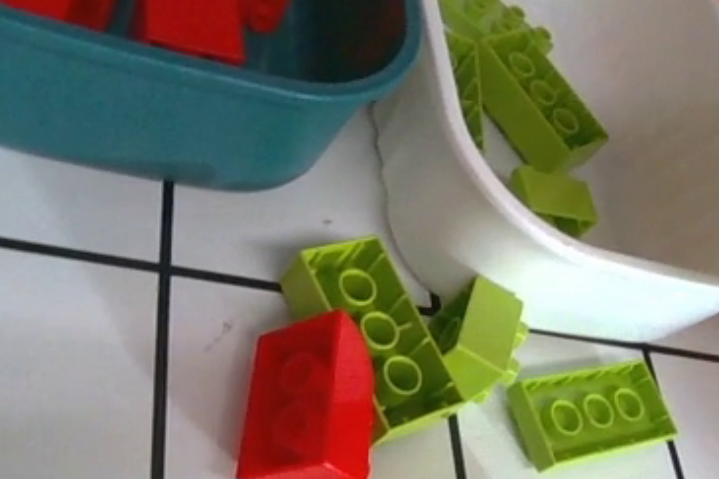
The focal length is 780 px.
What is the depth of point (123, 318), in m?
0.234
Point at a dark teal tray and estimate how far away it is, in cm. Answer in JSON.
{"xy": [32, 83], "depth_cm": 20.6}
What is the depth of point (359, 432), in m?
0.214
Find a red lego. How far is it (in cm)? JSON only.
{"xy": [312, 409], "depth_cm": 21.2}
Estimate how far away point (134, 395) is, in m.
0.224
